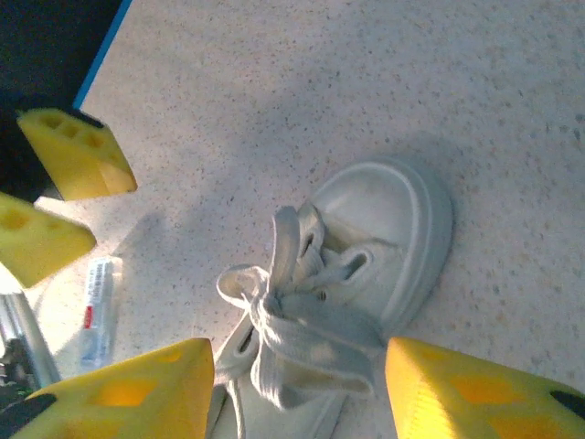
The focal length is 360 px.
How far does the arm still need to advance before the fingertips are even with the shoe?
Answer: 3.9 in
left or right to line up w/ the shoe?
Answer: Right
